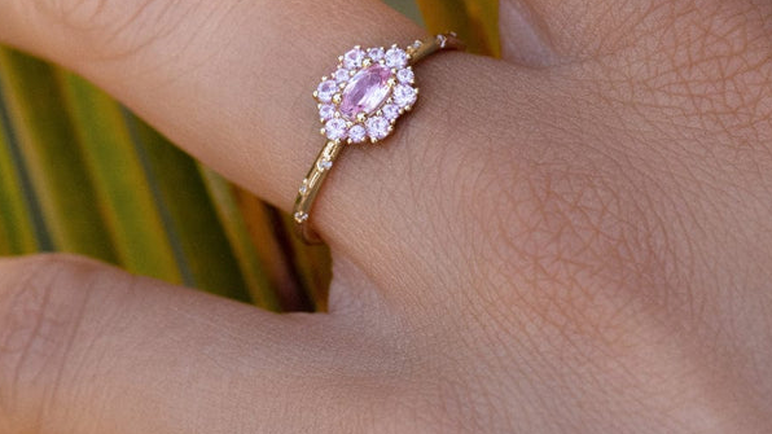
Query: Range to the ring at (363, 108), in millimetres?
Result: About 137 millimetres
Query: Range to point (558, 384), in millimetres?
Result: About 134 millimetres
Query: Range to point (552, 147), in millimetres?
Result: About 139 millimetres
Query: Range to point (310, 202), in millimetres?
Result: About 141 millimetres
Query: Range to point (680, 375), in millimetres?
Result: About 134 millimetres
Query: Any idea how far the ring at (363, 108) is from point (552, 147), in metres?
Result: About 0.015 metres
